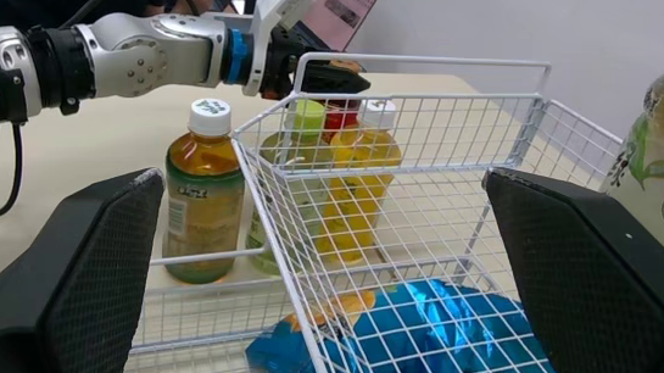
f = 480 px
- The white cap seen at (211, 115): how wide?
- 3.0 cm.
